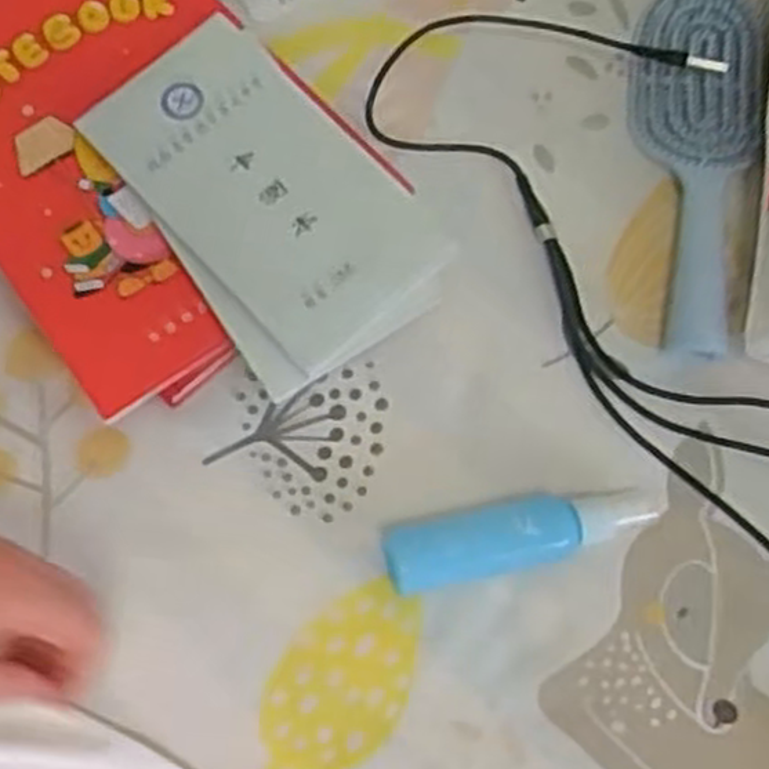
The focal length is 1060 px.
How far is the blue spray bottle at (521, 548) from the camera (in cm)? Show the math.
Edges: (384, 564), (657, 502)
True size: about 13.2 cm
Apparent size = sqrt((657 - 384)^2 + (564 - 502)^2) = 280 px
Depth = focal length * true size / apparent size = 1060 * 13.2 / 280 = 50.0 cm
